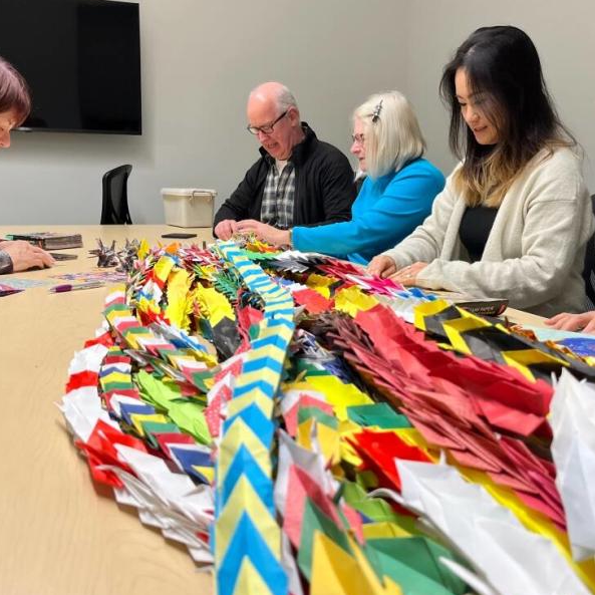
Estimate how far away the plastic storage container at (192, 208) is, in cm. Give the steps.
Endpoints: (163, 208), (215, 208)
True span ≈ 29.0 cm
Span in pixels = 215 − 163 = 52 px
Focal length ≈ 700 px
Depth = focal length × true span ÷ span in pixels = 700 × 29.0 ÷ 52 = 390.4 cm
